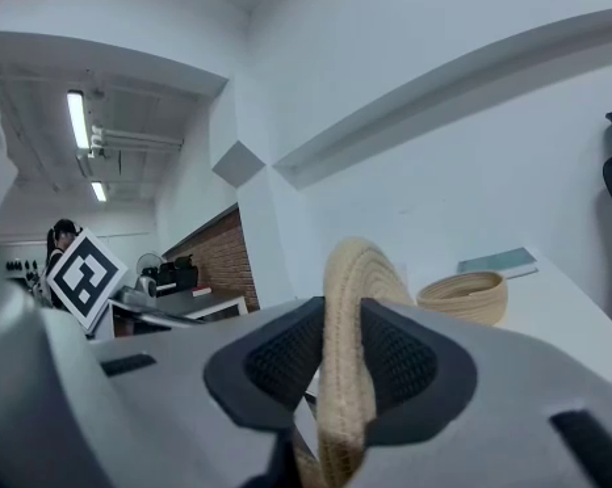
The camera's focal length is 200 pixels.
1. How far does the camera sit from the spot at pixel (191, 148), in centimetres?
235.2 centimetres
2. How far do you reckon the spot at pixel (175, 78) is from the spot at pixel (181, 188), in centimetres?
207.0 centimetres
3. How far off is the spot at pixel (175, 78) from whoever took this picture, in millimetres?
934 millimetres
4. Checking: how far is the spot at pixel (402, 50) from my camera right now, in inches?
18.2 inches
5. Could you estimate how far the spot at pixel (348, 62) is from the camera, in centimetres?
62.4 centimetres
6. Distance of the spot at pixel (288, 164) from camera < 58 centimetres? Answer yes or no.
No
